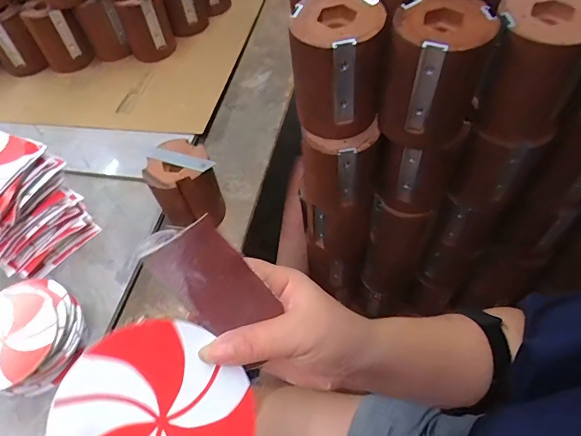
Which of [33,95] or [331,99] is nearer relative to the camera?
[331,99]

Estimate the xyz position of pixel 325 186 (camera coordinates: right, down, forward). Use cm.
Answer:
(3.8, -3.4, 45.5)

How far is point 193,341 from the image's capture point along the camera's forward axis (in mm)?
230

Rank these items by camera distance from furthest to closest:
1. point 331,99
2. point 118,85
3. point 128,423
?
point 118,85, point 331,99, point 128,423

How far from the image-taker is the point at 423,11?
0.348 meters

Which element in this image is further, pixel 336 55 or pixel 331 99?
pixel 331 99

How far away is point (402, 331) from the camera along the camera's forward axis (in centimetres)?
28.7

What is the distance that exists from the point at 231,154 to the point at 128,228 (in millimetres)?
184

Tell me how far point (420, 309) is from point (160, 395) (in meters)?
0.581

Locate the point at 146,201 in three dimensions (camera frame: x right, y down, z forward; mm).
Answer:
(-196, -21, 574)

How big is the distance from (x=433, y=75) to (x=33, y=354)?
1.432ft

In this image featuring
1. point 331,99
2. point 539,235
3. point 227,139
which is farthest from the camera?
point 227,139

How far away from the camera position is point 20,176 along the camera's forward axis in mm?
464

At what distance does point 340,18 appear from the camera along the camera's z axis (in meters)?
0.369

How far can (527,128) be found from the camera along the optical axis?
39.4cm

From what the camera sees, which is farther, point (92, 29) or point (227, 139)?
point (92, 29)

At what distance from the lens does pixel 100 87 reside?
2.420 ft

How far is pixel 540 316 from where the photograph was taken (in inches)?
12.10

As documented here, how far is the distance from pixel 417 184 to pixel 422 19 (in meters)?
0.161

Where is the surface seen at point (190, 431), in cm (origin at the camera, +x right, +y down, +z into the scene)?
(-5.2, 11.1, 21.2)

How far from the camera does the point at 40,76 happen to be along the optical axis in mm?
761

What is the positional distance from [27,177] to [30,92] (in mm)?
362

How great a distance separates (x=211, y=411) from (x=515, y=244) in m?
0.448
